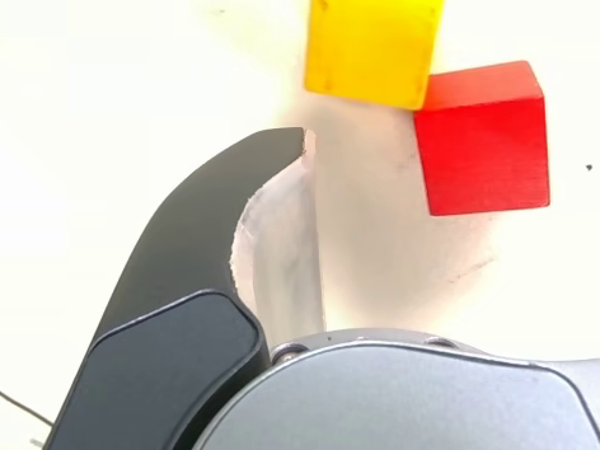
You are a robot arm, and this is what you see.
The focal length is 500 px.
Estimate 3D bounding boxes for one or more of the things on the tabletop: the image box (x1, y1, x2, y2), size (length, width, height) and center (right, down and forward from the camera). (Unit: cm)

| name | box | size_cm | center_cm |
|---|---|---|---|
| red cube | [414, 61, 550, 215] | [4.2, 3.9, 4.0] | [6.5, -3.4, 17.6] |

